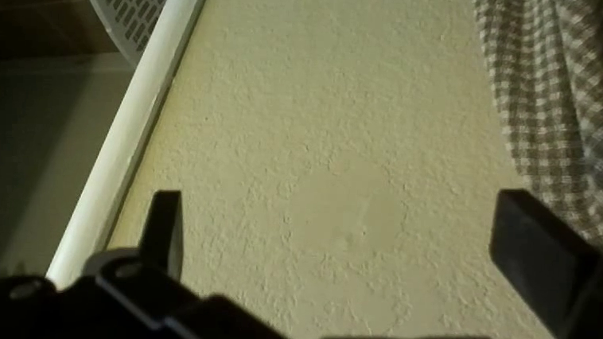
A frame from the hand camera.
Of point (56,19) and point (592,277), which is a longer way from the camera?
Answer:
point (56,19)
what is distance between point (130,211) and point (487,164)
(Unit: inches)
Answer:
11.1
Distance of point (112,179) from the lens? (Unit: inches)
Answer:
19.5
